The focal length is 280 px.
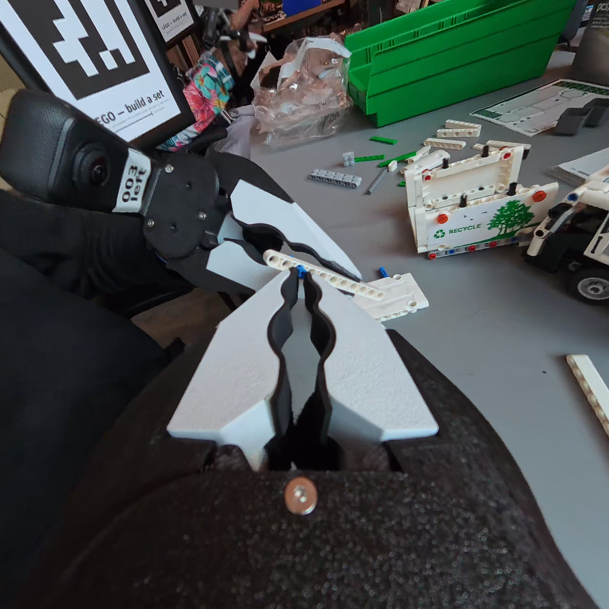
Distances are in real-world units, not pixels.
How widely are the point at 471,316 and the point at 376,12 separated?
1.43 m

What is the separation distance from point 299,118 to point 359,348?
0.55 metres

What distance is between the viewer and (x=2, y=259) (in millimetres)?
234

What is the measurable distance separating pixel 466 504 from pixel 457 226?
0.23 meters

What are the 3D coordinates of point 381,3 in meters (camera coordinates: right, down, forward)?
(0.297, -1.137, 1.051)

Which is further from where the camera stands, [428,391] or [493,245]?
[493,245]

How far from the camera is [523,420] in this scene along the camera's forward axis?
16.1cm

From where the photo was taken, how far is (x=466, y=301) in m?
0.22

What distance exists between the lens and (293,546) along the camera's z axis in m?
0.04

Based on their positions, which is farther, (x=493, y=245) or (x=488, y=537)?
(x=493, y=245)

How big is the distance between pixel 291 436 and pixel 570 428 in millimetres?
162

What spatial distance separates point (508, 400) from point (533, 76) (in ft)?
1.81

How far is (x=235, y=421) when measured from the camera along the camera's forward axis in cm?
6.6

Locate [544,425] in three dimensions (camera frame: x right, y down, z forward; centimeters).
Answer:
(13.8, 7.0, 15.7)

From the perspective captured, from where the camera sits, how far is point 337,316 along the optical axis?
101 millimetres

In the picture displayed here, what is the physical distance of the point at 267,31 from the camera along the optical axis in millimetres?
2131

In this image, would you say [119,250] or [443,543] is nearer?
[443,543]

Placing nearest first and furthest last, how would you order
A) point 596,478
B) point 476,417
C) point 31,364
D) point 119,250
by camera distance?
point 476,417, point 596,478, point 31,364, point 119,250

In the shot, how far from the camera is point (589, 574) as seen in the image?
12.0cm

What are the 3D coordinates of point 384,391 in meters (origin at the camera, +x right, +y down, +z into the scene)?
(0.021, 0.023, 0.073)

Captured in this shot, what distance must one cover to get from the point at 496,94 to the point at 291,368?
544 mm

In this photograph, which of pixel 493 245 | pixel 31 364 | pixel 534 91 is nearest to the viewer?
pixel 31 364

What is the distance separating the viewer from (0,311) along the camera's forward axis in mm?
187
